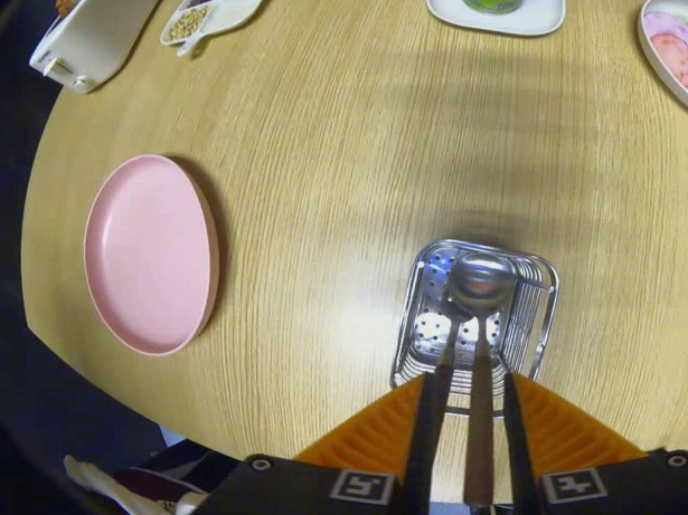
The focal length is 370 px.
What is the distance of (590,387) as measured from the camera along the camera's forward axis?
0.225 metres

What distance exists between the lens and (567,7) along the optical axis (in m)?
0.229

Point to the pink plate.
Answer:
(150, 254)

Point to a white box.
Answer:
[97,25]

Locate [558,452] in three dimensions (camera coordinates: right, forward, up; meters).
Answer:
(0.051, 0.073, -0.063)

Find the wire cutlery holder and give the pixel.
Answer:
[416,341]

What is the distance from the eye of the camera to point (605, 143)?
226 mm

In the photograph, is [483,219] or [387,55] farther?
[387,55]

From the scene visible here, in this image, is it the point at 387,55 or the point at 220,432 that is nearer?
the point at 387,55

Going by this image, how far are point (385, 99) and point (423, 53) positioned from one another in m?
0.064

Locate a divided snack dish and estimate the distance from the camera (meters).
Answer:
[224, 0], 0.326 meters

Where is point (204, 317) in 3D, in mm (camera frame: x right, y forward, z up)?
(-122, 291, -58)

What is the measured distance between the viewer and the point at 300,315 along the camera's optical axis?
0.972ft

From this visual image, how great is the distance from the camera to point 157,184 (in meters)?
0.334

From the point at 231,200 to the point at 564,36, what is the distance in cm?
35.3

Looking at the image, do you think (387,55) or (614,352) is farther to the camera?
(387,55)

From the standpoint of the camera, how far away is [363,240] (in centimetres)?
28.3

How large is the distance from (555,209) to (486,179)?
60 mm

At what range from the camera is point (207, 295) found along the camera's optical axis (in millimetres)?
287

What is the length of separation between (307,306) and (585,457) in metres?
0.245

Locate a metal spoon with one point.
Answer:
(481,283)

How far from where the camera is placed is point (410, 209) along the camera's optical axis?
273 mm
